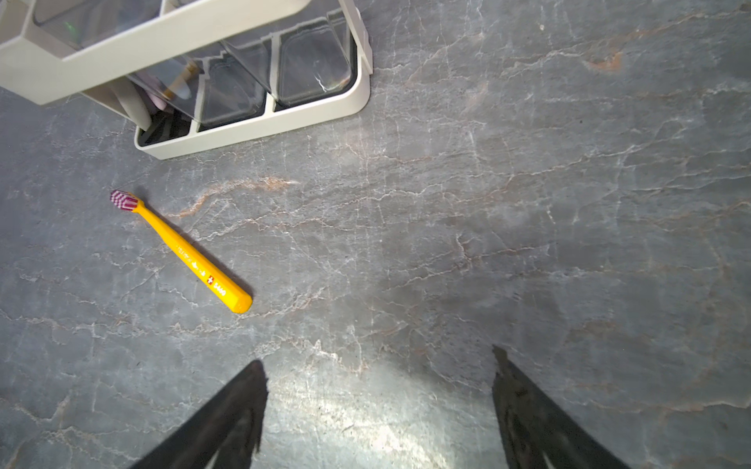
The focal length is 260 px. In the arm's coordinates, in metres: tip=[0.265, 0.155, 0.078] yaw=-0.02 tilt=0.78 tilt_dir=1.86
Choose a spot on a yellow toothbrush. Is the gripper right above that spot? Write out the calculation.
Yellow toothbrush: at (225, 289)
Where the gripper would land: (411, 349)
Offset right in the picture: about -0.134 m
Offset up in the picture: about 0.034 m
Picture right, in the arm's axes = (cos(yaw), sin(yaw)) = (cos(-0.02), sin(-0.02)) = (1.000, -0.020)
Picture up, in the arm's axes = (-sin(yaw), cos(yaw)) = (0.020, 1.000)
Move = offset right * picture right + offset up * picture up = -0.134 * (1.000, -0.020) + 0.034 * (0.020, 1.000) = (-0.133, 0.037) m
Goal = tip + move = (0.265, 0.155) + (-0.133, 0.037) = (0.132, 0.192) m
Length of the move = sqrt((-0.133)^2 + 0.037^2) = 0.138 m
Lined up (within 0.02 m)? 0.138 >= 0.02, so no
